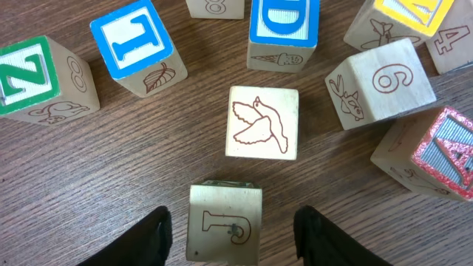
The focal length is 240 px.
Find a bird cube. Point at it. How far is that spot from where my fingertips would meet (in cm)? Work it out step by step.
Where the fingertips would meet: at (234, 218), depth ~ 9.5 cm
Bird cube: at (262, 123), depth ~ 9.9 cm
Ahead = object depth - fingertip depth = 9.9 - 9.5 = 0.4 cm
Right of the fingertips ~ 1.2 cm
Down from the fingertips ~ -3.8 cm
Straight-line distance = sqrt(ahead**2 + right**2 + down**2) = sqrt(0.4**2 + 1.2**2 + (-3.8)**2) = 4.0 cm
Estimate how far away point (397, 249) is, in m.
0.124
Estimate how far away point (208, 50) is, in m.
0.135
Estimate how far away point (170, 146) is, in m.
0.131
